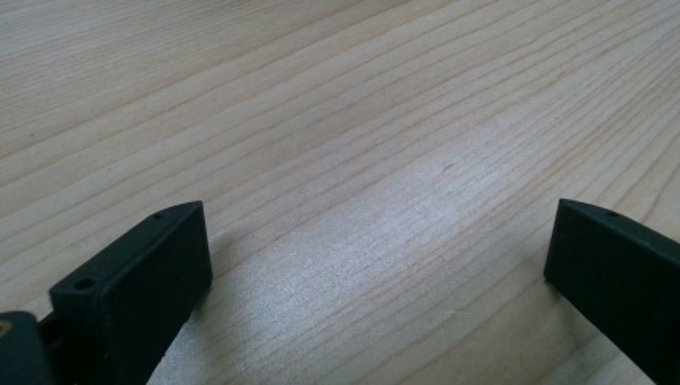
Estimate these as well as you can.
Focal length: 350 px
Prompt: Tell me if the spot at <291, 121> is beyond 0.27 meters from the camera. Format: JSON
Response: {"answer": false}

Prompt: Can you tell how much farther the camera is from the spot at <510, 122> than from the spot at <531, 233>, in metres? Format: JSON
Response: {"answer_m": 0.021}

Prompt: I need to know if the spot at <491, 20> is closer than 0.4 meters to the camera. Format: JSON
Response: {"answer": true}

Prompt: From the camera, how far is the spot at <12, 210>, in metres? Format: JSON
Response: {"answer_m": 0.132}

